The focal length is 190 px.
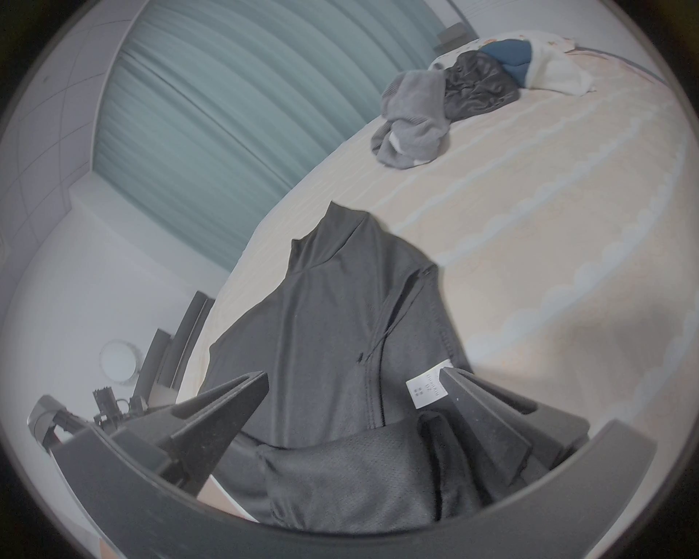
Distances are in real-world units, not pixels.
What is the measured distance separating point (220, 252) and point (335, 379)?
257.6 cm

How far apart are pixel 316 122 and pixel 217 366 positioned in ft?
4.983

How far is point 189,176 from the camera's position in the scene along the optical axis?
4.300ft

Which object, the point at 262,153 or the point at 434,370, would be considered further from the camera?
the point at 262,153

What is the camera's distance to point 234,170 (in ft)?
4.378

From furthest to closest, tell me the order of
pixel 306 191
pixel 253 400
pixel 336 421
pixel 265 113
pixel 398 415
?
pixel 265 113, pixel 306 191, pixel 336 421, pixel 398 415, pixel 253 400

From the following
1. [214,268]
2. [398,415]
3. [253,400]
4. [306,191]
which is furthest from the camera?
[214,268]

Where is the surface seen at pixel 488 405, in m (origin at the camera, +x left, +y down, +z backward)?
(-0.049, 0.044, -0.049)

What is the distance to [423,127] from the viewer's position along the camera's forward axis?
21.7 cm

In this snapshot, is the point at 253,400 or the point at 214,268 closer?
the point at 253,400

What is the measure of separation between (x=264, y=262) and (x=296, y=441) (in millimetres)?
516

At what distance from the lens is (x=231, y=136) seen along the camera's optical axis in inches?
43.54

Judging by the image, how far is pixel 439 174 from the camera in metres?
0.212

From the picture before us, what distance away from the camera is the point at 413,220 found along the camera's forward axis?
0.201m

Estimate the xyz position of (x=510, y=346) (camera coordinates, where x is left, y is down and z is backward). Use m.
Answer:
(-0.096, 0.039, -0.086)

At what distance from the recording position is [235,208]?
1632mm

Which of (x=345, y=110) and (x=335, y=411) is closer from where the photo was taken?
(x=335, y=411)

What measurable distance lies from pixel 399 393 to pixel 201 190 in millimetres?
2207

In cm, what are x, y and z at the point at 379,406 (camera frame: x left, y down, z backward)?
(-2.1, 9.0, -11.7)

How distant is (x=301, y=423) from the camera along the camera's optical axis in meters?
0.149

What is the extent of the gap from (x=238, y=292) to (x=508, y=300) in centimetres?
72.0

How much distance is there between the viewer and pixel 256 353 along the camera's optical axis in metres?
0.276

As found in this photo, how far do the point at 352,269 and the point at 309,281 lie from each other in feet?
0.271
